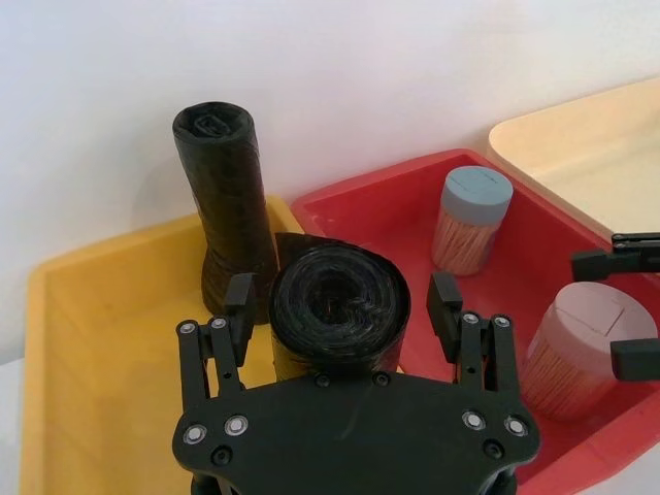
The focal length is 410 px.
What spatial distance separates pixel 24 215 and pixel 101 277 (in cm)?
6.5

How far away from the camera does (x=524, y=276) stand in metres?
0.34

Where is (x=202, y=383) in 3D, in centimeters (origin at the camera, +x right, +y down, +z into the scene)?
(-4.3, 4.5, 13.6)

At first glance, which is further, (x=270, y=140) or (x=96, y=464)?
(x=270, y=140)

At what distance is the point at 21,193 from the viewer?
0.24m

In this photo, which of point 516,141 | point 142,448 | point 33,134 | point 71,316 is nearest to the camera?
point 33,134

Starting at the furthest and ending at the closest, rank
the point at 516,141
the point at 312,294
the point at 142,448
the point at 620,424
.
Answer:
the point at 516,141
the point at 142,448
the point at 620,424
the point at 312,294

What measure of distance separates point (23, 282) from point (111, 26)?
18.7cm

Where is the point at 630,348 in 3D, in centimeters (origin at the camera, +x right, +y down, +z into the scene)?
(12.9, 4.2, 17.2)

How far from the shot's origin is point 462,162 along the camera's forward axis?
15.01 inches

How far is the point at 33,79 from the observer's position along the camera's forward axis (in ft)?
0.68

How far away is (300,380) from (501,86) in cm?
36.2

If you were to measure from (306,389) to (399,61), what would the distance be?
27.2cm

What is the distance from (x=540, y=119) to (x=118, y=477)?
1.576ft

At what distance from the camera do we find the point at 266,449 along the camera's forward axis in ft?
0.36

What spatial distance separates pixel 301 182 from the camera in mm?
334

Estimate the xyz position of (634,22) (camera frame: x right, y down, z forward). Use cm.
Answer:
(31.2, -23.2, 41.2)

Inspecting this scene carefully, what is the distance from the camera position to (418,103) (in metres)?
0.34

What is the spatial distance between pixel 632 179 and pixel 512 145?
6.83 inches

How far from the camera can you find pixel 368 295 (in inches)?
5.51

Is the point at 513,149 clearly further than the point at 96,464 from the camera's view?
Yes

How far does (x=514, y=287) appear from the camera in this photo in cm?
34.6
